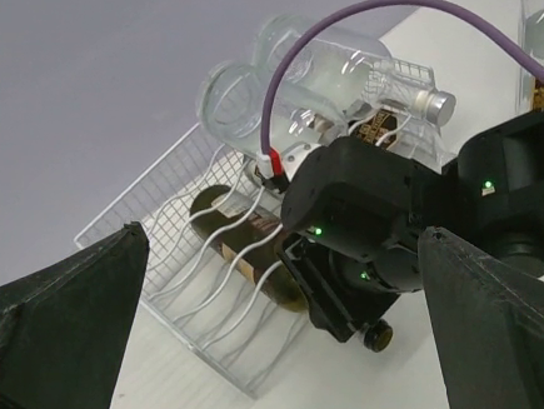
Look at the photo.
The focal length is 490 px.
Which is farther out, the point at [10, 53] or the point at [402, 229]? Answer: Of the point at [10, 53] and the point at [402, 229], the one farther from the camera is the point at [10, 53].
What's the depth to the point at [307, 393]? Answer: The camera sees the point at [307, 393] at a depth of 498 millimetres.
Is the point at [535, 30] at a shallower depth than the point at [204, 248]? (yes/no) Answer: Yes
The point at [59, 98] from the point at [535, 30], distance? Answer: The direct distance between the point at [59, 98] and the point at [535, 30] works out to 514 millimetres.
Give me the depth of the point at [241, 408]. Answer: The distance between the camera and the point at [241, 408] comes out to 512 millimetres.
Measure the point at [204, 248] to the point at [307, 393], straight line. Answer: The point at [204, 248] and the point at [307, 393] are 226 millimetres apart.
